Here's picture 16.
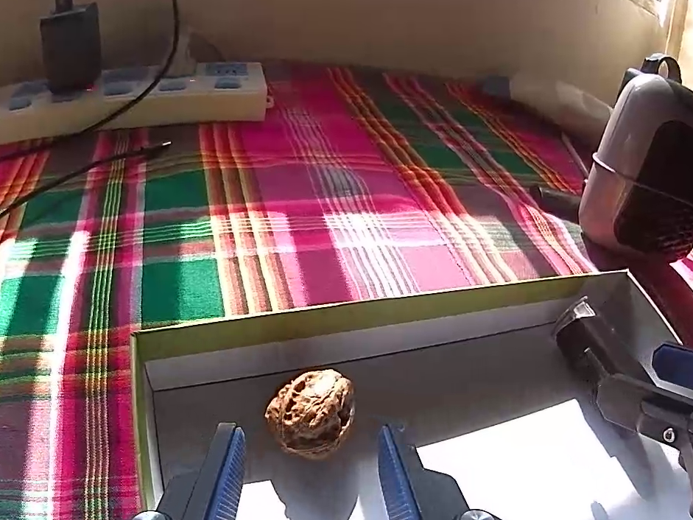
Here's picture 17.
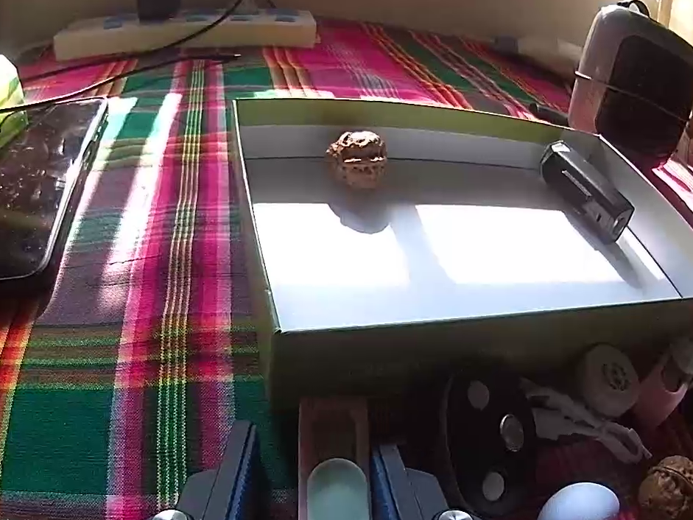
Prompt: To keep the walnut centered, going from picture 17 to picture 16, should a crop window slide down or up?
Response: down

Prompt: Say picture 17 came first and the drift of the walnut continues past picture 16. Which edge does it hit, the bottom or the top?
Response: the bottom

